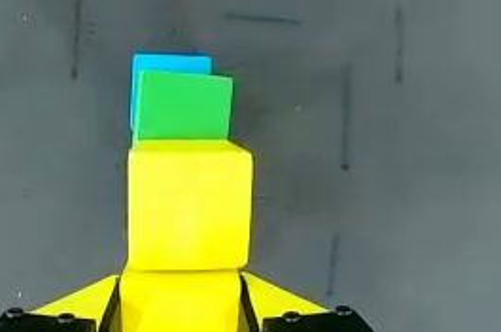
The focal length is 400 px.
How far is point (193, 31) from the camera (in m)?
0.175
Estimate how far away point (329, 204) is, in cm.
18.5
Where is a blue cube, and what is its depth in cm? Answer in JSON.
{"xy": [188, 59], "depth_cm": 16.1}
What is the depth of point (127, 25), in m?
0.173
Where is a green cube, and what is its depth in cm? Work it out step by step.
Location: (178, 106)
Edge pixels: (137, 104), (231, 104)
Size in pixels = 231 - 137 = 94 px
Physical size: about 2.8 cm
Depth = focal length * physical size / size in pixels = 400 * 2.8 / 94 = 11.9 cm
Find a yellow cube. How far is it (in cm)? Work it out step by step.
Location: (188, 185)
Edge pixels: (129, 205), (250, 205)
Size in pixels = 250 - 129 = 121 px
Physical size: about 2.7 cm
Depth = focal length * physical size / size in pixels = 400 * 2.7 / 121 = 8.9 cm
